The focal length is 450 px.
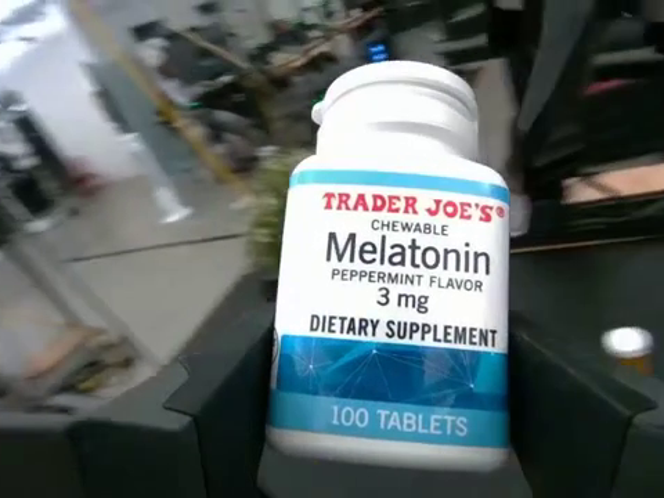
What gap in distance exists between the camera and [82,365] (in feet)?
8.509

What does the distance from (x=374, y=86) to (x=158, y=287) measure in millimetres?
3320

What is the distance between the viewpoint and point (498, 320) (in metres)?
0.085

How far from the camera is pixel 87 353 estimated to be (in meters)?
2.636

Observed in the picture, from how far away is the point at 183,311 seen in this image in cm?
267.8

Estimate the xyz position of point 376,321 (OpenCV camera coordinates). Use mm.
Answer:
(8, 13, 81)

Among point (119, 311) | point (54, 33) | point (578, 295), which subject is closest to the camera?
point (578, 295)

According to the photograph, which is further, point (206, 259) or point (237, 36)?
point (237, 36)

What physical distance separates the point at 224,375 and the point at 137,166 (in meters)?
4.684

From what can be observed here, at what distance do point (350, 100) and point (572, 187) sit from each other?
635 mm

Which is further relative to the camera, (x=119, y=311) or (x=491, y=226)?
(x=119, y=311)

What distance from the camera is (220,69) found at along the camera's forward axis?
4.172 m

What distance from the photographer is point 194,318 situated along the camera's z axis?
2553 millimetres

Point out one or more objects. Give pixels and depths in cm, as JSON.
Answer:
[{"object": "bottle", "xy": [390, 263], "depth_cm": 8.4}]

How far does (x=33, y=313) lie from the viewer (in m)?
2.808

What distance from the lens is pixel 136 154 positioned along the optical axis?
13.339ft

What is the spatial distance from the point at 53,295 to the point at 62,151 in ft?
6.087

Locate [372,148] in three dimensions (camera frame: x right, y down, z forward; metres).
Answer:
(0.008, -0.021, 0.093)
